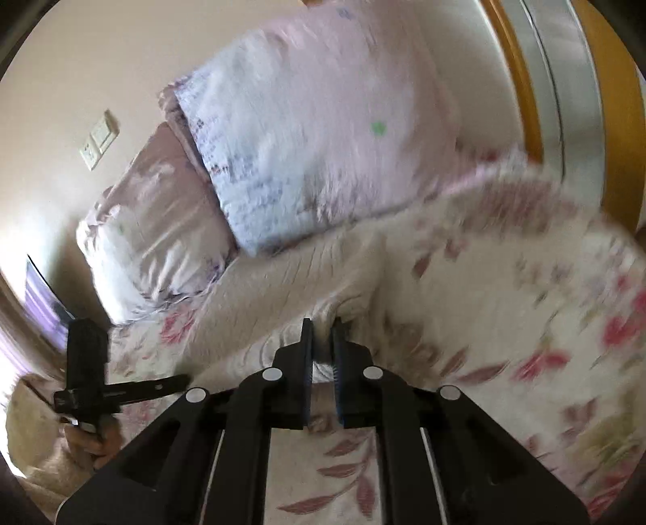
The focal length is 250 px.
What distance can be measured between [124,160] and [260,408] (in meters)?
0.673

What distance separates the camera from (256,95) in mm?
298

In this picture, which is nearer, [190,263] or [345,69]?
[345,69]

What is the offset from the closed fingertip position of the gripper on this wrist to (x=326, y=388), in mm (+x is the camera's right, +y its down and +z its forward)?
(2, 76, 74)

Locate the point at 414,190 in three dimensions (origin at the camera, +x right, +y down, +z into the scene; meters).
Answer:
(0.138, -0.107, 0.347)

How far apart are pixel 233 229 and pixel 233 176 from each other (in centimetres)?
10.0

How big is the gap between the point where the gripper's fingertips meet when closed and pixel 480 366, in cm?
13.3

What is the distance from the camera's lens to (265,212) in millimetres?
393

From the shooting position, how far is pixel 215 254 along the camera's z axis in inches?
17.31

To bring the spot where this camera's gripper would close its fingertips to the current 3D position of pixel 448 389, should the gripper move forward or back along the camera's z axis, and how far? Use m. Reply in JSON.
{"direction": "back", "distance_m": 0.059}

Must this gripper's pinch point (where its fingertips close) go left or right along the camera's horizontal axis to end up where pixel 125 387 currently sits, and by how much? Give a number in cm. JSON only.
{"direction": "left", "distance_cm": 18.7}

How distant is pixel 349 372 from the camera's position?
0.291ft

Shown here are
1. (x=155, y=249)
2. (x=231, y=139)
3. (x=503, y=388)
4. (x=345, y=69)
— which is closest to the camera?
(x=503, y=388)

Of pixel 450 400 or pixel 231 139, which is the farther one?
pixel 231 139

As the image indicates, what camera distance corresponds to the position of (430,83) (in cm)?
27.7

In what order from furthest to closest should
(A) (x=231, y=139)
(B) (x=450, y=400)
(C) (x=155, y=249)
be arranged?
1. (C) (x=155, y=249)
2. (A) (x=231, y=139)
3. (B) (x=450, y=400)

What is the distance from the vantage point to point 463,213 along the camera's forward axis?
300 millimetres

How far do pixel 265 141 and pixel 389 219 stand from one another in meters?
0.220

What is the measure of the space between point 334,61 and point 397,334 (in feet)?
1.141

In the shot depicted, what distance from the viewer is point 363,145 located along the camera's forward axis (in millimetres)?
312

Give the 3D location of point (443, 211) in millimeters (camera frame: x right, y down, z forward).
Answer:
(172, -72, 321)

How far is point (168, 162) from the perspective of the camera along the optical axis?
378 millimetres

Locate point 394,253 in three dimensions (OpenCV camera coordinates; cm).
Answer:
(9.1, -1.1, 30.6)

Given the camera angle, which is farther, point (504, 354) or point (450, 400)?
point (504, 354)

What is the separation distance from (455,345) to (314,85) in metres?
0.349

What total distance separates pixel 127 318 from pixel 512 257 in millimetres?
821

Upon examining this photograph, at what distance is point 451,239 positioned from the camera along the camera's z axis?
276mm
